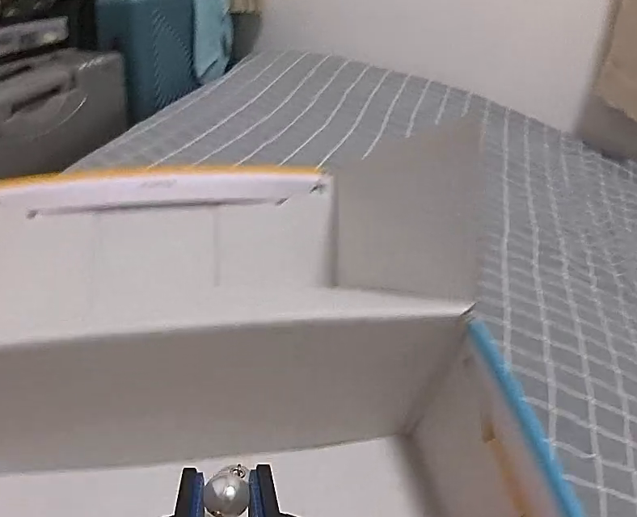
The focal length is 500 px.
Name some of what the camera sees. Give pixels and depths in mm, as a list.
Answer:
- open white box (147, 388): 243 mm
- pearl pendant (225, 497): 107 mm

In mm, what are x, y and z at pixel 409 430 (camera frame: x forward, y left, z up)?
(343, -69, -122)

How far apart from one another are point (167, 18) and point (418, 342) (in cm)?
86.6

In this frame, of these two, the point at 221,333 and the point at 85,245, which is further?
the point at 85,245

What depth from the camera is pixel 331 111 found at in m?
0.978

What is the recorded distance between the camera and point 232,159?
0.744 m

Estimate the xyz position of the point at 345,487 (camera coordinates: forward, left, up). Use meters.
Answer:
(0.301, -0.022, -0.147)

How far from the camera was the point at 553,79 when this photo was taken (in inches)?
43.12

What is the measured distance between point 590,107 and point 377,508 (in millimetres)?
1182

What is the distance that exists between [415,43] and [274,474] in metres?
1.133

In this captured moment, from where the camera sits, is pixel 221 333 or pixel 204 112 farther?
pixel 204 112

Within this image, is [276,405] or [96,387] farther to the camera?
[276,405]

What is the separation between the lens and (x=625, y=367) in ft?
1.650

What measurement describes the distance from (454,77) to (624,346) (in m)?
0.839

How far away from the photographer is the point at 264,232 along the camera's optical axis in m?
0.476

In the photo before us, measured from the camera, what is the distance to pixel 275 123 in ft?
2.923

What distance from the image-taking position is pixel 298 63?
1.148 metres

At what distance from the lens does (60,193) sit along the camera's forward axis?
1.340ft
